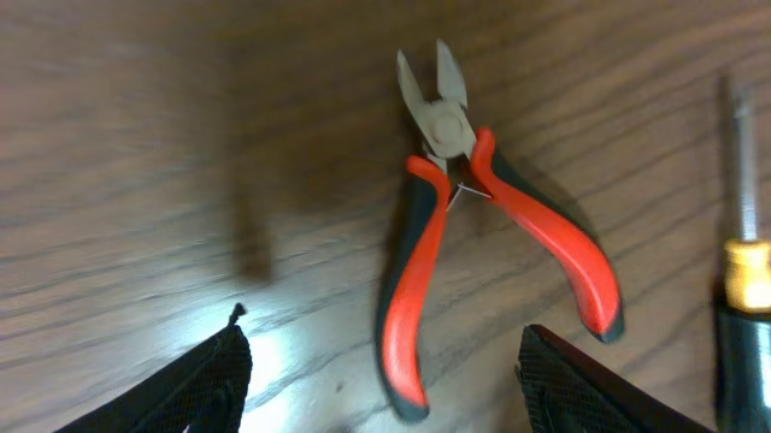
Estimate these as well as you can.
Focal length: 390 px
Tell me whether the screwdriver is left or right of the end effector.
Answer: right
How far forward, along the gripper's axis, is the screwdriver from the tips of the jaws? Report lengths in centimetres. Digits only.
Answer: 3.3
